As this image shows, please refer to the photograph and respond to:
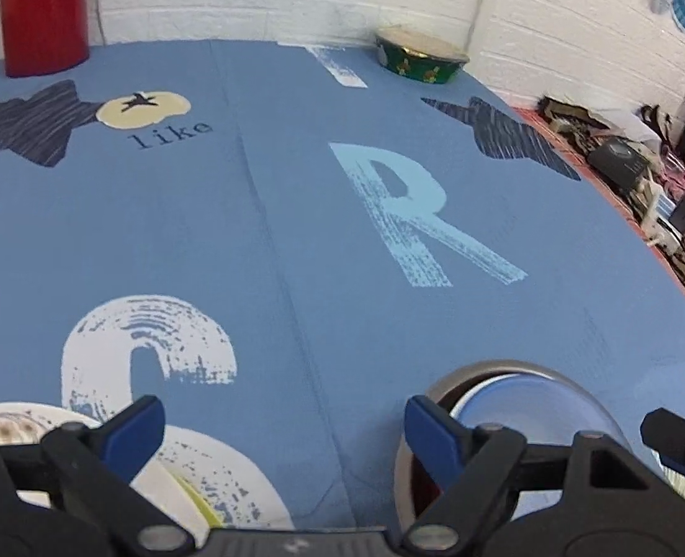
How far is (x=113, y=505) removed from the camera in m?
0.06

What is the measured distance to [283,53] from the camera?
2.148 feet

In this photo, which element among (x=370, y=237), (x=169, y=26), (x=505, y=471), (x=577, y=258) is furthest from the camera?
(x=169, y=26)

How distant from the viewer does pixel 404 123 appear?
528mm

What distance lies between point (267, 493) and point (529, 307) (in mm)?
240

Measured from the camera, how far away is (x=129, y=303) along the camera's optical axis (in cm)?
26.4

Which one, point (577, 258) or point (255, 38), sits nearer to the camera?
point (577, 258)

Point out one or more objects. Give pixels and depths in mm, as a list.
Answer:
- steel bowl [479, 375]: 223 mm
- blue bowl [535, 406]: 213 mm
- green bowl [420, 55]: 631 mm
- blue cloth [262, 201]: 362 mm

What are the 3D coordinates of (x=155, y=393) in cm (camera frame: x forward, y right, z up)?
(22.7, -9.9, -6.1)

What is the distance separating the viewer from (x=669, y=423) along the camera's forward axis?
153mm

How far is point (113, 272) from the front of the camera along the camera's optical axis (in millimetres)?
279

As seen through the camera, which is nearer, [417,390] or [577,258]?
[417,390]

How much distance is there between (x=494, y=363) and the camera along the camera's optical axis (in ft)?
0.76

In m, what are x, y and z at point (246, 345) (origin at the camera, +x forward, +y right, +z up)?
(0.263, -0.056, -0.039)

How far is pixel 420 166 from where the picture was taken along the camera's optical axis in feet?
1.50

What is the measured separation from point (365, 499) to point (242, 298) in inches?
5.65

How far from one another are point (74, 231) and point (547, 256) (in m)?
0.40

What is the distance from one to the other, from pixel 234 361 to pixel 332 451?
7.5cm
